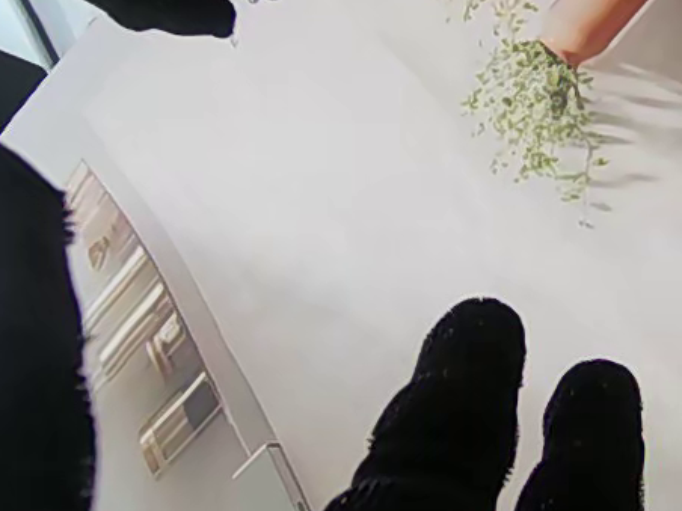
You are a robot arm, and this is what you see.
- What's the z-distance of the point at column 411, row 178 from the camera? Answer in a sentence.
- The depth is 844 mm.
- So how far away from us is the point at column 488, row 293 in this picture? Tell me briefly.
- Depth: 765 mm.
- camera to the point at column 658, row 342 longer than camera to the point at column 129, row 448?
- nope
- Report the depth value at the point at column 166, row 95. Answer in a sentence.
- The point at column 166, row 95 sits about 1078 mm away.
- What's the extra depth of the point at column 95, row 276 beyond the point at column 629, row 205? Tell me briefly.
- Approximately 363 mm.
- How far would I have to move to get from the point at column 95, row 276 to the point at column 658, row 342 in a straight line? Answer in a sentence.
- That's roughly 680 mm.
